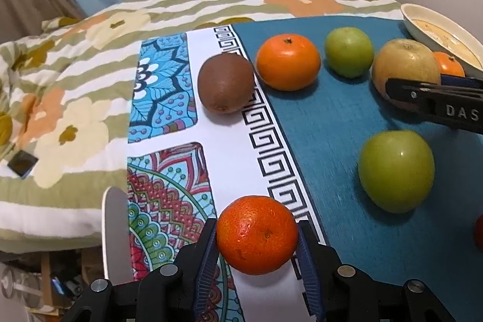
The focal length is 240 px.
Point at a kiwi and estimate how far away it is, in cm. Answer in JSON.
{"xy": [226, 83], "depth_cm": 17.6}
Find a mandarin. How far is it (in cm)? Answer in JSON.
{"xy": [257, 234], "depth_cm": 9.5}
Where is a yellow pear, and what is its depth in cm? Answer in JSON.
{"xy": [405, 63], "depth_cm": 15.8}
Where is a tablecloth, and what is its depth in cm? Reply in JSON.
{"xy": [283, 168], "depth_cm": 17.2}
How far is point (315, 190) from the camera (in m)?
0.16
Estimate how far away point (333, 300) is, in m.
0.06
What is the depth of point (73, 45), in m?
0.62
